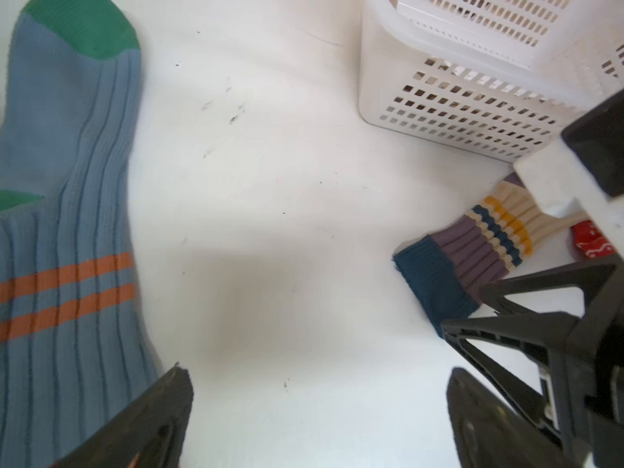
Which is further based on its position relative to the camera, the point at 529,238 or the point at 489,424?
the point at 529,238

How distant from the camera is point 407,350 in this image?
19.7 centimetres

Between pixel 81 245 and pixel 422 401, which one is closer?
pixel 81 245

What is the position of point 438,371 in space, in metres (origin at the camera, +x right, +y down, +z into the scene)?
(0.097, 0.098, 0.197)

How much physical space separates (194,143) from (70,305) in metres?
0.128

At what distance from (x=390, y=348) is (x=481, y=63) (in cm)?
18.7

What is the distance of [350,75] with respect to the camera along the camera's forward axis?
0.911 feet

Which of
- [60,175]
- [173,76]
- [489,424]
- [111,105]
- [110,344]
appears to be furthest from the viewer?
[173,76]

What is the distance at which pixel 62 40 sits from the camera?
0.638 ft

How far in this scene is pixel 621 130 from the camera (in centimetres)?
9.2

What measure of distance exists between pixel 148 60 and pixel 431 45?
22.4 centimetres

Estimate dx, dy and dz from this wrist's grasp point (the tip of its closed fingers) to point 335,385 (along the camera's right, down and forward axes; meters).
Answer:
(0.013, 0.046, 0.082)

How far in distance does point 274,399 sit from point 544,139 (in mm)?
305

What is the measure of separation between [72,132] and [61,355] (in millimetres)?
136

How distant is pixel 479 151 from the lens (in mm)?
275

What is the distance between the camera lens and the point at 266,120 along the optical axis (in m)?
0.234

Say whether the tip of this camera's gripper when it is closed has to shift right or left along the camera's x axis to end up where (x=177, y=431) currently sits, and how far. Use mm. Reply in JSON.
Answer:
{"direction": "left", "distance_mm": 47}

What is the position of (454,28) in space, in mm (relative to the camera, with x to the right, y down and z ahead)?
(193, -260, 345)

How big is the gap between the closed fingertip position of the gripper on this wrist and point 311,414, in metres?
0.094

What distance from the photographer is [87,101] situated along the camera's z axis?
0.194 m

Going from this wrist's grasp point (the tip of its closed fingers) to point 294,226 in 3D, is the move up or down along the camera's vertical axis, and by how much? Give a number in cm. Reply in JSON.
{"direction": "up", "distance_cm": 5.5}

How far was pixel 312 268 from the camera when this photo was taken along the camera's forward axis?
20.0cm

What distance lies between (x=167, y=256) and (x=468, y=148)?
0.968 feet

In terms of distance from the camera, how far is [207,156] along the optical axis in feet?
0.686

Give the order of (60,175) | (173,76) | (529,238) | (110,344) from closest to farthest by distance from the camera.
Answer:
(110,344) < (60,175) < (173,76) < (529,238)

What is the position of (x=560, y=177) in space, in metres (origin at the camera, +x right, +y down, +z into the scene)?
(0.109, -0.023, 0.112)

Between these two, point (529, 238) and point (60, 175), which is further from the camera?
point (529, 238)
